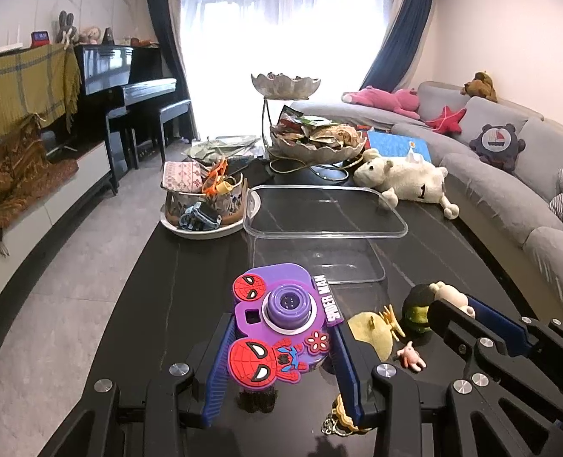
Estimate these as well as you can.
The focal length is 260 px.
Input: Which has the larger depth value, the piano seen at (128,89) or the white plush sheep seen at (404,182)?
(1) the piano
(2) the white plush sheep
Output: (1)
Input: The yellow toy seen at (370,327): less than 500 millimeters from camera?
(1) Yes
(2) No
Output: (1)
Input: Depth reading at the two-tier dish stand seen at (315,144)?
(1) 645 millimeters
(2) 923 millimeters
Output: (1)
Input: What's the depth to the surface at (166,265)?
(1) 206 millimeters
(2) 1561 millimeters
(3) 405 millimeters
(4) 795 millimeters
Output: (3)
